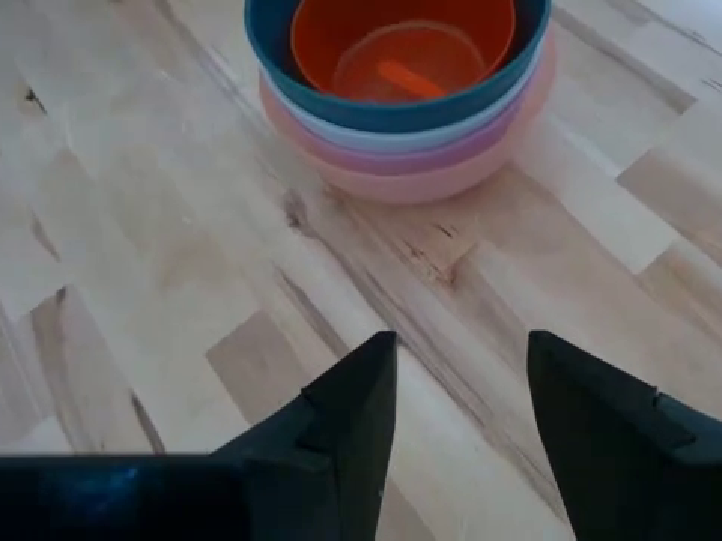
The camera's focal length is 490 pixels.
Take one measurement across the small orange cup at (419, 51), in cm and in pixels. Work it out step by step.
Real size ≈ 11.4 cm
Edge pixels: (292, 51), (506, 51)
Apparent size = 506 − 292 = 214 px
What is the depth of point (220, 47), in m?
0.38
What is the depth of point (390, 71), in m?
0.29
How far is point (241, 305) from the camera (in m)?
0.30
